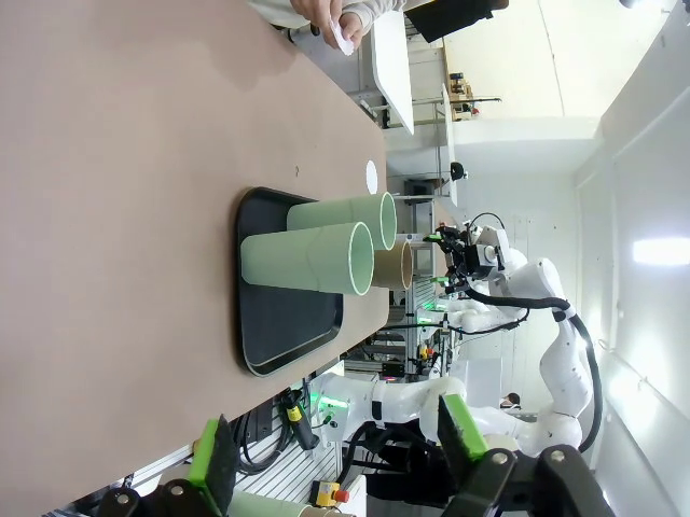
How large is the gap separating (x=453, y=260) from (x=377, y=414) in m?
0.443

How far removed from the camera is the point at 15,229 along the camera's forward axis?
0.217 meters

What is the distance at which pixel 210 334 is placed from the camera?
44.6 cm

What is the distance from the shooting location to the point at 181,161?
389 mm

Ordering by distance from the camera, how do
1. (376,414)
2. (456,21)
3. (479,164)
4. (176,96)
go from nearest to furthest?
1. (176,96)
2. (376,414)
3. (456,21)
4. (479,164)

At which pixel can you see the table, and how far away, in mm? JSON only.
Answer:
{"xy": [129, 215], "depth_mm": 328}

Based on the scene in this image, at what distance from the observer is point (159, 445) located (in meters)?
0.356

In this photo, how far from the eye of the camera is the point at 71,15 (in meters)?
0.225

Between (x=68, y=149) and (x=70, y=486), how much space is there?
289 mm

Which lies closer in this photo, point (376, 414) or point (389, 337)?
point (376, 414)

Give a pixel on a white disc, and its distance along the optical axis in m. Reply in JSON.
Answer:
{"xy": [373, 171], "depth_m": 1.049}

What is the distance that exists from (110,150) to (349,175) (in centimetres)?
64.2

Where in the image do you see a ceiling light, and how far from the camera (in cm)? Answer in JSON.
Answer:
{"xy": [660, 252], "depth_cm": 212.2}

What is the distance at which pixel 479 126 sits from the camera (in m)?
3.224

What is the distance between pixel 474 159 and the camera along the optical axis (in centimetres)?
345.6

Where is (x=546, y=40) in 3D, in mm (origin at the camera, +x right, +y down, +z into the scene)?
(2019, -2206, 2967)

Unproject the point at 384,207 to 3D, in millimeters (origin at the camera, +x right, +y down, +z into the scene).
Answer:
(70, -91, 583)

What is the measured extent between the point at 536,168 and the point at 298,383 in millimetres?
3525

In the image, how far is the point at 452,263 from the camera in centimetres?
85.7

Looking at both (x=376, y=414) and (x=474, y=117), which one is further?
(x=474, y=117)
